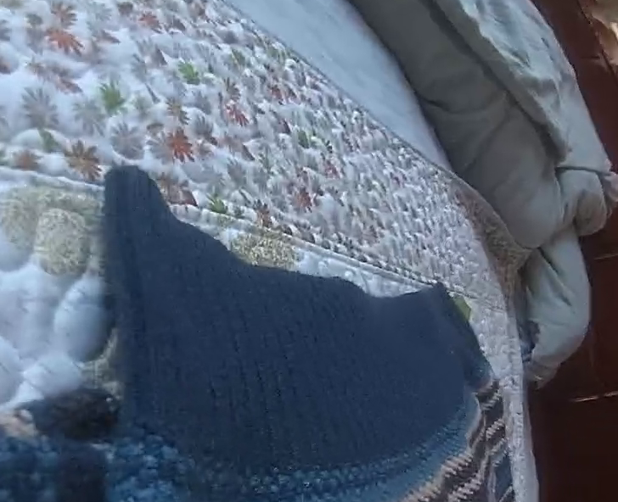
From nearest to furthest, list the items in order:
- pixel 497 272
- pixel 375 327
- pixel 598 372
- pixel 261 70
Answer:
pixel 375 327 < pixel 261 70 < pixel 497 272 < pixel 598 372

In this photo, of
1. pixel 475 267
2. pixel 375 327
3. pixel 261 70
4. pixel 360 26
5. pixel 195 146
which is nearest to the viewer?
pixel 195 146

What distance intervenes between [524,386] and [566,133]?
0.46 meters

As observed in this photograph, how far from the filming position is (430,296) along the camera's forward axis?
411 millimetres

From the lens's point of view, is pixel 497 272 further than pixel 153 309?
Yes

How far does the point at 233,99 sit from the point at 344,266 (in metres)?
0.12

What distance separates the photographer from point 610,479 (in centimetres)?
109.3

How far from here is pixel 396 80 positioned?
63.5cm

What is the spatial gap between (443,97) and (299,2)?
321mm

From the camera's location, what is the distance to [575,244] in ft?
3.23

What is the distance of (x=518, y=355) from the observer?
867 mm

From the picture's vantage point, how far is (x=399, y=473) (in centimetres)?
20.2

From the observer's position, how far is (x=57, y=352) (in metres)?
0.12

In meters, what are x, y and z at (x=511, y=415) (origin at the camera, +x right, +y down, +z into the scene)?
(0.345, 0.248, 0.789)

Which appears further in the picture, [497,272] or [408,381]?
[497,272]

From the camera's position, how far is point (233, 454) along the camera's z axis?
0.12m

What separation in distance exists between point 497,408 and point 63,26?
0.46 metres

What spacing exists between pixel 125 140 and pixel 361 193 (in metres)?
0.23

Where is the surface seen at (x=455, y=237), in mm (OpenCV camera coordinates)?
(173, -22, 602)

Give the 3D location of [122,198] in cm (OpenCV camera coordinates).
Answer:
(-5.2, -1.6, 14.1)

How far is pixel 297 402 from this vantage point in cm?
15.9

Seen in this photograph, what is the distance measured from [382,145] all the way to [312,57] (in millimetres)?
111

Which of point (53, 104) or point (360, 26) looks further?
point (360, 26)
